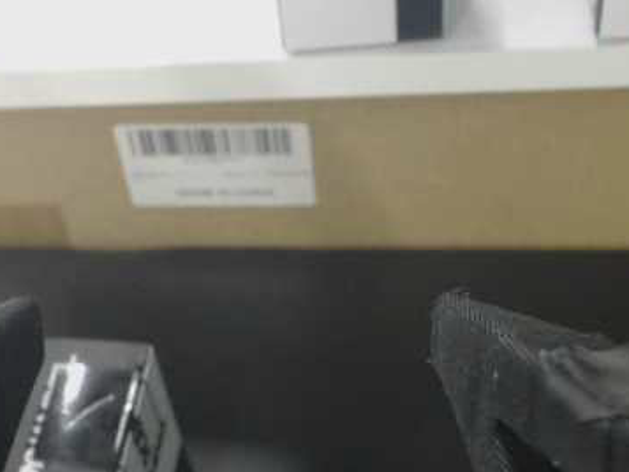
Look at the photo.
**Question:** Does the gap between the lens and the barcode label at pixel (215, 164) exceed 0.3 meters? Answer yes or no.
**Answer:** Yes

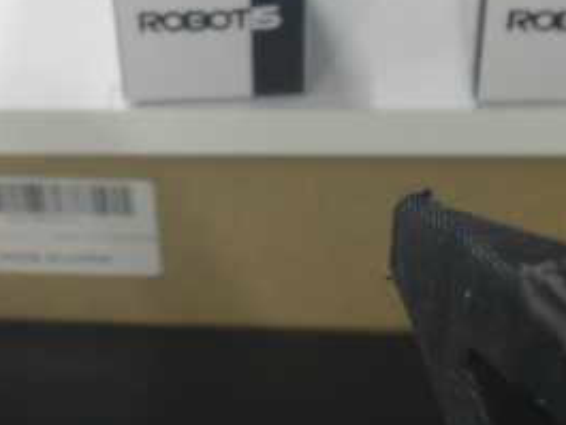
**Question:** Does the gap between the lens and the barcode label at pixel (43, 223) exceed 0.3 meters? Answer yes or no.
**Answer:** Yes

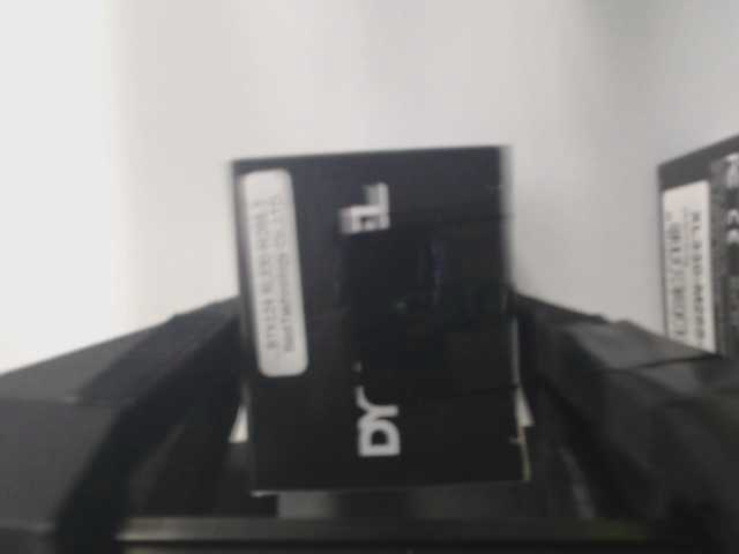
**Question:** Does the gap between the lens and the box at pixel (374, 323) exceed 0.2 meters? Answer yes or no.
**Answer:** No

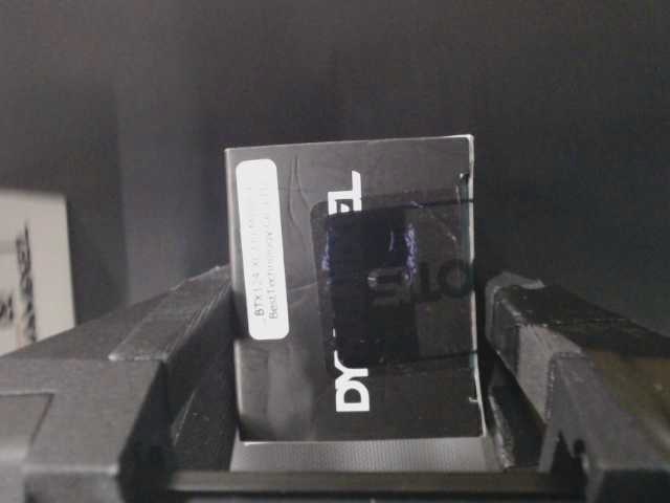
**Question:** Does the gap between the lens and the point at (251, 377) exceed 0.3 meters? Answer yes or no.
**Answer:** No

